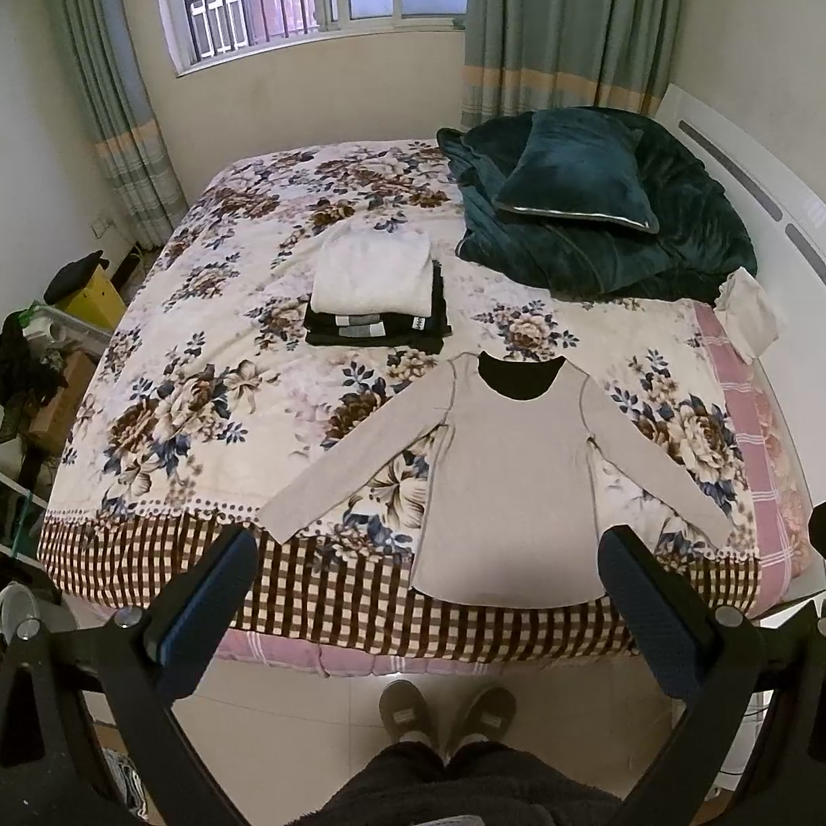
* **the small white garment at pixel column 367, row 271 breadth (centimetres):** 23.5
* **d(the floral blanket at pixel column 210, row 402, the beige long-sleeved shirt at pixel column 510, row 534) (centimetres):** 64.2
